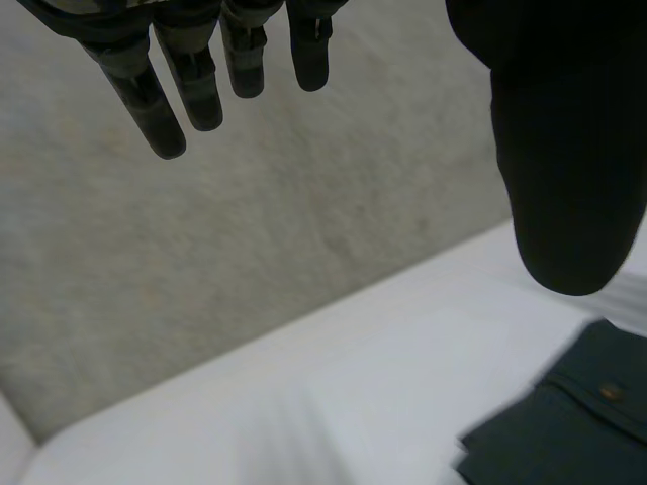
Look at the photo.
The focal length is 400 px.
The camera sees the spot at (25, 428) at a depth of 64.0 cm.
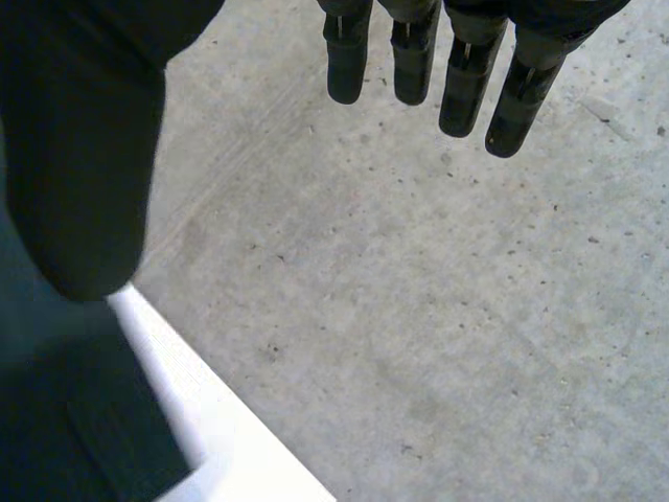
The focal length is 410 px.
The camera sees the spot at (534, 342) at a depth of 49.2 cm.
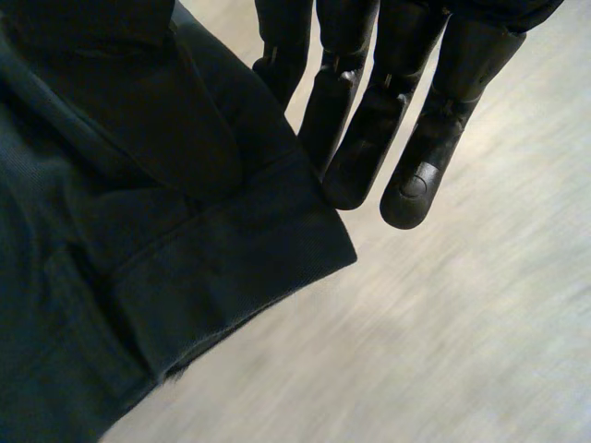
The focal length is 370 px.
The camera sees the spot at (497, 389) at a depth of 43.7 cm.
